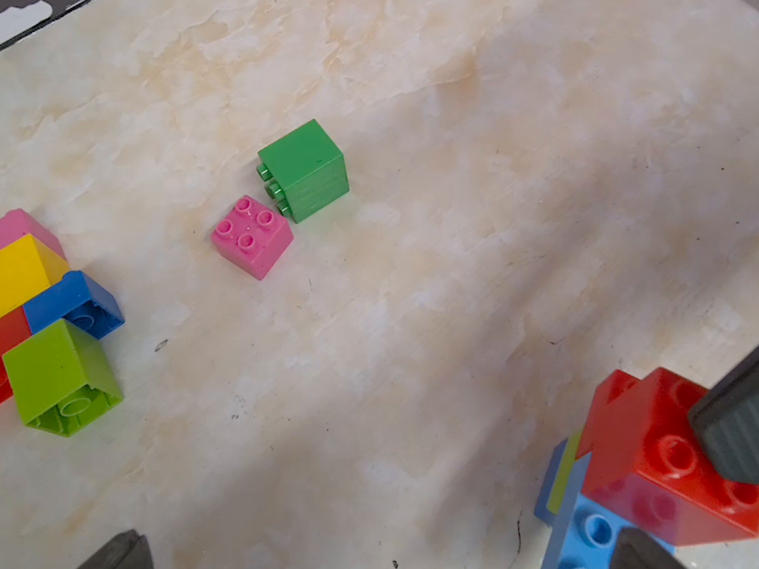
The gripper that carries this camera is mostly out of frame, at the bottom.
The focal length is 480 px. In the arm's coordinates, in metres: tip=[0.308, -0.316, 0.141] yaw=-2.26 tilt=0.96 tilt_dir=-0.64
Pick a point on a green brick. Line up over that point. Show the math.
Green brick: pixel (59, 372)
Spot straight below the gripper: (394, 561)
Offset right in the picture ≈ -0.153 m
Offset up in the picture ≈ 0.074 m
Picture right, in the arm's axes = (cos(yaw), sin(yaw)) = (cos(-2.26), sin(-2.26)) = (-0.636, -0.772)
Picture up, in the arm's axes = (-sin(yaw), cos(yaw)) = (0.772, -0.636)
Move = offset right · picture right + offset up · picture up = -0.153 · (-0.636, -0.772) + 0.074 · (0.772, -0.636) = (0.154, 0.071) m
New position = tip + move = (0.308, -0.316) + (0.154, 0.071) = (0.462, -0.245) m
Distance to move = √(0.154² + 0.071²) = 0.170 m
Lined up before the move (within 0.02 m)? 0.170 ≥ 0.02, so no
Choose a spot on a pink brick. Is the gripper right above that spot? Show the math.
Pink brick: pixel (254, 235)
Spot straight below the gripper: (394, 561)
Offset right in the picture ≈ -0.072 m
Offset up in the picture ≈ 0.148 m
Picture right, in the arm's axes = (cos(yaw), sin(yaw)) = (cos(-2.26), sin(-2.26)) = (-0.636, -0.772)
Picture up, in the arm's axes = (-sin(yaw), cos(yaw)) = (0.772, -0.636)
Move = offset right · picture right + offset up · picture up = -0.072 · (-0.636, -0.772) + 0.148 · (0.772, -0.636) = (0.160, -0.039) m
New position = tip + move = (0.308, -0.316) + (0.160, -0.039) = (0.468, -0.355) m
Distance to move = √(0.160² + (-0.039)²) = 0.165 m
Lined up (within 0.02 m)? 0.165 ≥ 0.02, so no
